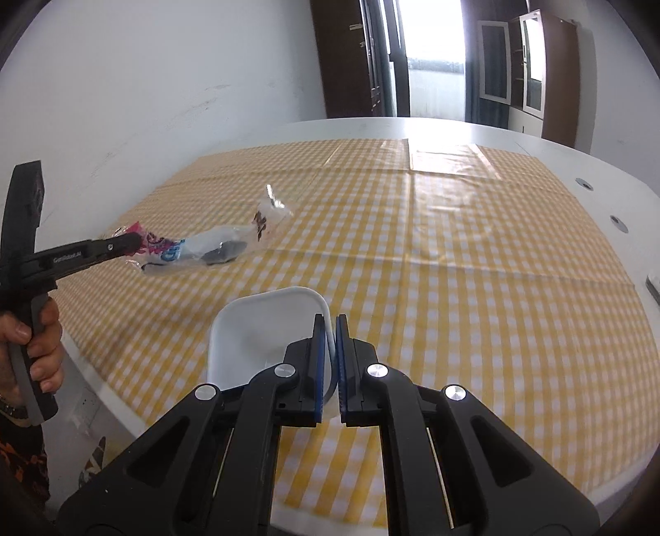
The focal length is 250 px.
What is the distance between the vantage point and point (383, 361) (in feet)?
0.653

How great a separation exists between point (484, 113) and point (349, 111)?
1.737 m

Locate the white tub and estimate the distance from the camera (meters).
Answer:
[264,326], 0.124 meters

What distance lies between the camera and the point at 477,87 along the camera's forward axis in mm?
2075

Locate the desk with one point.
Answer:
[578, 165]

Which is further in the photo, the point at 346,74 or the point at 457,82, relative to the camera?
the point at 457,82

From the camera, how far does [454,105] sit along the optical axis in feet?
8.398

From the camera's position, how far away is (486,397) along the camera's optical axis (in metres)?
0.154

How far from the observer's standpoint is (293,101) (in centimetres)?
154.1

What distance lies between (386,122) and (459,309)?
846mm

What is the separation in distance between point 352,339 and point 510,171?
0.591 metres

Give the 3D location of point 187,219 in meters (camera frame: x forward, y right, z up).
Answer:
(0.451, -0.284, 0.084)

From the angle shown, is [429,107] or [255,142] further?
[429,107]

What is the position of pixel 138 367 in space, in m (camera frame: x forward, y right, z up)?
(0.210, -0.216, -0.121)

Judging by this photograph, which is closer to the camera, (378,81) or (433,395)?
(433,395)

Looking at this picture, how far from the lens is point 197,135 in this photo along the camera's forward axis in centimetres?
86.7

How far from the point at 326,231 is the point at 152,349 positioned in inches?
10.86

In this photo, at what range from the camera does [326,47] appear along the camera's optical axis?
1.658 m

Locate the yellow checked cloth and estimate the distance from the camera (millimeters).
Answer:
(474, 289), 238 millimeters

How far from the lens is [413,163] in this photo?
50.3 centimetres
